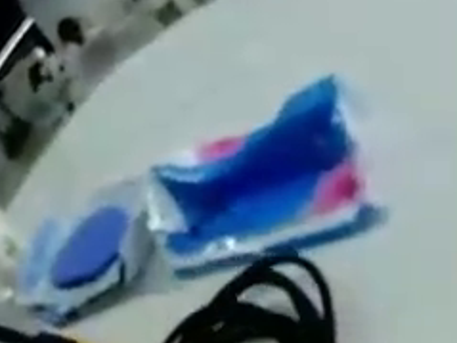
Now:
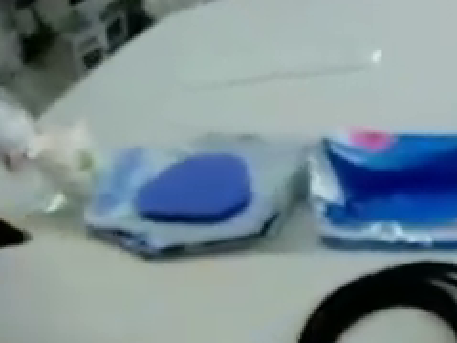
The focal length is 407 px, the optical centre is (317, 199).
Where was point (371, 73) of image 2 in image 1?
[247, 74]
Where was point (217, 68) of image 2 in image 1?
[129, 117]
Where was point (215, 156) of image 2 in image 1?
[100, 211]
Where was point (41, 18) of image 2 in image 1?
[11, 111]
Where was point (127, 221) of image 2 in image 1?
[45, 295]
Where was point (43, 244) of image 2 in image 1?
hidden
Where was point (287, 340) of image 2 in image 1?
out of view
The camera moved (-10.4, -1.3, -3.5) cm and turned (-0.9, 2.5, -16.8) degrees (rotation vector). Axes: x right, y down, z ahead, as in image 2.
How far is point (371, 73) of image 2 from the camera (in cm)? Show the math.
Same point in image 1: (247, 74)
Lens distortion: too large to triangulate
Depth by eye ≈ 41.7 cm
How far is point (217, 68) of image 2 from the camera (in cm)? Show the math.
Same point in image 1: (129, 117)
Lens distortion: too large to triangulate
Depth by eye ≈ 56.4 cm
